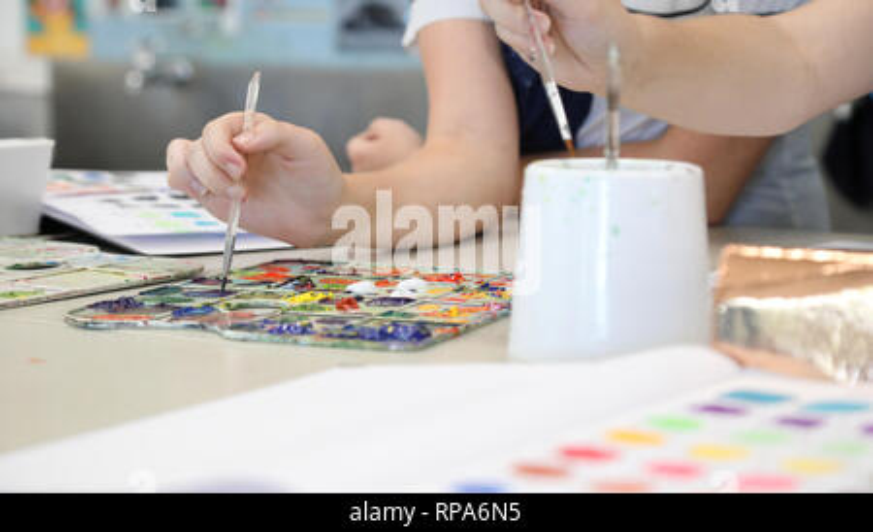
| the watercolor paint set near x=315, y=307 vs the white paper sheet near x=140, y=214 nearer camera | The watercolor paint set. |
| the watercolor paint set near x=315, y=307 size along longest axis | 0.31m. |
